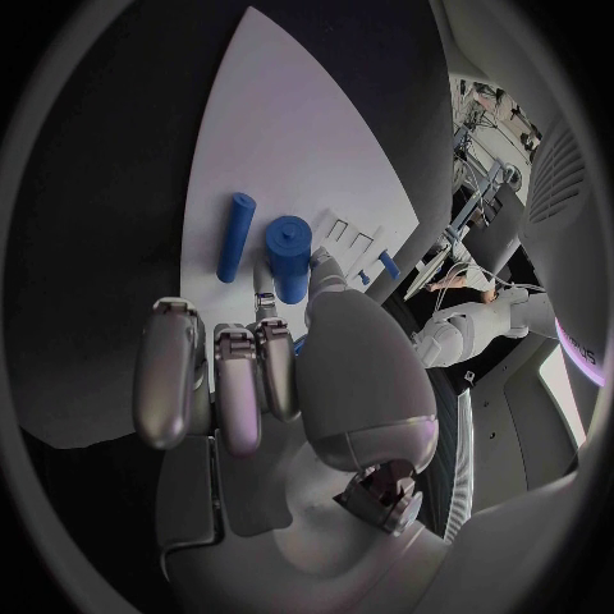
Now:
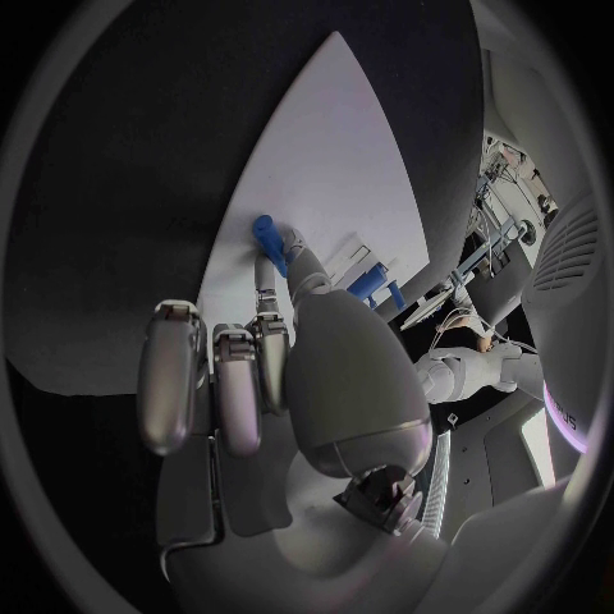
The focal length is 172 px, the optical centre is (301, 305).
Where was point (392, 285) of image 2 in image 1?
[383, 256]
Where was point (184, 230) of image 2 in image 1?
[149, 257]
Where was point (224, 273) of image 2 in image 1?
[198, 288]
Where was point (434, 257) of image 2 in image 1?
[423, 217]
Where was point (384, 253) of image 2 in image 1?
[366, 224]
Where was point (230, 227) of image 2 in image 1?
[191, 240]
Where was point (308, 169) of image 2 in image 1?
[257, 156]
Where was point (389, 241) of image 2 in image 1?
[369, 209]
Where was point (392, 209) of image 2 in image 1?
[364, 174]
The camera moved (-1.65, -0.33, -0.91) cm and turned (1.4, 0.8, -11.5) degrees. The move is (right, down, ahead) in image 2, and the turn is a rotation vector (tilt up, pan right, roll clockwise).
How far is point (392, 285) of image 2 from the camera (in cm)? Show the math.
Match in image 1: (383, 256)
Lens distortion: too large to triangulate
Estimated depth ≈ 28.1 cm
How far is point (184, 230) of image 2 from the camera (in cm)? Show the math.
Match in image 1: (149, 257)
Lens distortion: too large to triangulate
Estimated depth ≈ 9.2 cm
